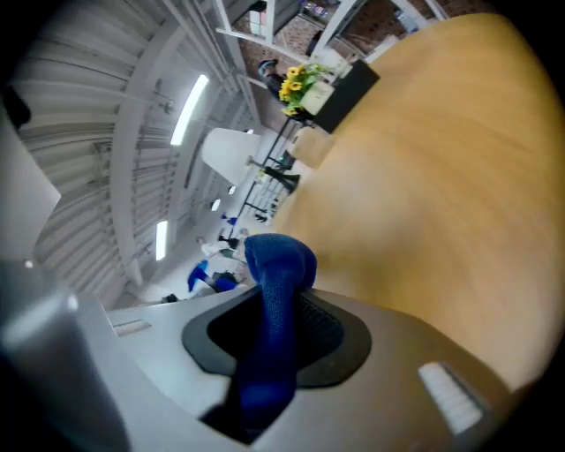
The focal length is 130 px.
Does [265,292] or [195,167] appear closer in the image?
[265,292]

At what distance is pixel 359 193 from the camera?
0.598 feet

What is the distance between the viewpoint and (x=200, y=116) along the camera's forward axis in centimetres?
224.4

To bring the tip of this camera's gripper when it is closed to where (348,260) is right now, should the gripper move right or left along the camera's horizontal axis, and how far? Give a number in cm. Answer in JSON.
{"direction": "right", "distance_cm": 9.5}

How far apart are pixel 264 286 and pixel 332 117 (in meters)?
0.48

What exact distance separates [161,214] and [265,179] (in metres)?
2.99

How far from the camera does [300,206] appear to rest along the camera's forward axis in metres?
0.38

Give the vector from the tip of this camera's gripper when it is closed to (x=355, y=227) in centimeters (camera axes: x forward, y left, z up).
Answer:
(6.1, -11.0, 4.5)

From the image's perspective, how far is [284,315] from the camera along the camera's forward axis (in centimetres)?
7.8

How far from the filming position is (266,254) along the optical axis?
10.2 centimetres

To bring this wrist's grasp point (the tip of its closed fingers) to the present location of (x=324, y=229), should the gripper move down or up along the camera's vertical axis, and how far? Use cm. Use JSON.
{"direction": "up", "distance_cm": 3.8}

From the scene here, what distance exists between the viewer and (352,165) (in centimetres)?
22.3

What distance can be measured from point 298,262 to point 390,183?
15.2 cm

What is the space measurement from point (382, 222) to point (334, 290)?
104 millimetres

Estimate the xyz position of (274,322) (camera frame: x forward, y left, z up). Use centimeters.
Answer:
(7.5, 0.3, -6.7)

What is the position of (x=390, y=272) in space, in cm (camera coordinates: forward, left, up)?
(10.2, -10.6, -4.9)

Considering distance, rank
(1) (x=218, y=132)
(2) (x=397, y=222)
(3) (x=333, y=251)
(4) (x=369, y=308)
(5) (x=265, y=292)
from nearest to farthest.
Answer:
(4) (x=369, y=308) < (5) (x=265, y=292) < (2) (x=397, y=222) < (3) (x=333, y=251) < (1) (x=218, y=132)

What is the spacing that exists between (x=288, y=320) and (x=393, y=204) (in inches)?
6.21

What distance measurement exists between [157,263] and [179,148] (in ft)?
10.89

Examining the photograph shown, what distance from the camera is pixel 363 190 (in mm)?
178

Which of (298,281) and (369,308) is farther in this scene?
(298,281)

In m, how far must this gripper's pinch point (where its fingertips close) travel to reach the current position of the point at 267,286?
0.02

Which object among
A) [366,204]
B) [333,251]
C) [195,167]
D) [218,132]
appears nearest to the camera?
[366,204]

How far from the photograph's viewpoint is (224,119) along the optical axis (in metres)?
3.23

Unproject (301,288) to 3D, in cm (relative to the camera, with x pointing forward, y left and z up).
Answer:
(9.1, -1.6, -4.9)

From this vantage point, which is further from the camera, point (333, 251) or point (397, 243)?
point (333, 251)

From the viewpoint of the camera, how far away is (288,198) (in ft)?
1.74
